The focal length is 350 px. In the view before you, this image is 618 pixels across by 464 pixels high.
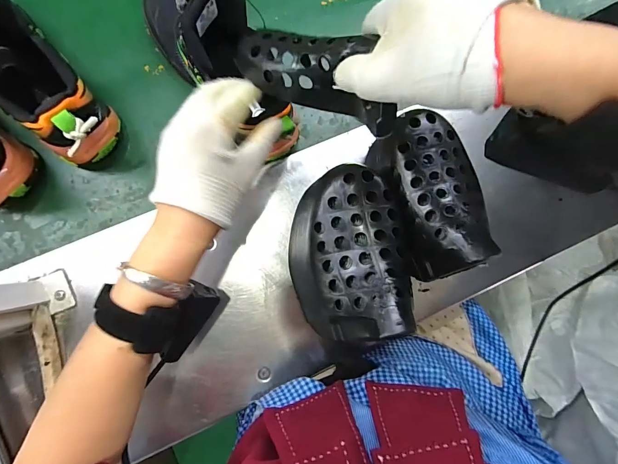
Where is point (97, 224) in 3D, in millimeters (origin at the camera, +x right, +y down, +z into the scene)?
(-245, -9, 399)

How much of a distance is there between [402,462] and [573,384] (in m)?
0.559

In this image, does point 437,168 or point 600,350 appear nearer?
point 437,168

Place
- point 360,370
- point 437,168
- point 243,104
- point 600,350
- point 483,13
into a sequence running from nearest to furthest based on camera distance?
point 483,13 → point 243,104 → point 437,168 → point 360,370 → point 600,350

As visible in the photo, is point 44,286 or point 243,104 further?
point 44,286

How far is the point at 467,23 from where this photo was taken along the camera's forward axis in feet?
0.561

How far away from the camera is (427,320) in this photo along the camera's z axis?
0.466 metres

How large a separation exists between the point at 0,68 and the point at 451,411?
0.478 metres

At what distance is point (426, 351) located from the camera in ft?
1.370

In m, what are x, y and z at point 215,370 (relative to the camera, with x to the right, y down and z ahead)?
(-0.103, 0.152, 0.382)

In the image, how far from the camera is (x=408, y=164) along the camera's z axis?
30.1cm

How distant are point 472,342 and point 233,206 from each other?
367 mm

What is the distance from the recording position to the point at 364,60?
213 mm

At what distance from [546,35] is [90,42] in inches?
18.32

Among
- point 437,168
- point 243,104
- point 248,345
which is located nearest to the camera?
point 243,104

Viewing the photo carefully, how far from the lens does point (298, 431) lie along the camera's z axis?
0.249 meters

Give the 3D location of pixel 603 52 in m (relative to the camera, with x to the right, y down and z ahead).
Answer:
(0.128, -0.078, 0.156)

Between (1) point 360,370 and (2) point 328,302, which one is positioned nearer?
(2) point 328,302

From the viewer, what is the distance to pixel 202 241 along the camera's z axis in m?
0.266

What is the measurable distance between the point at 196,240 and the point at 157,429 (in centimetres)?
23.4

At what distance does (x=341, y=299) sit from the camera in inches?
11.14

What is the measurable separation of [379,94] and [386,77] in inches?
0.42

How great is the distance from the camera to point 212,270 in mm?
389
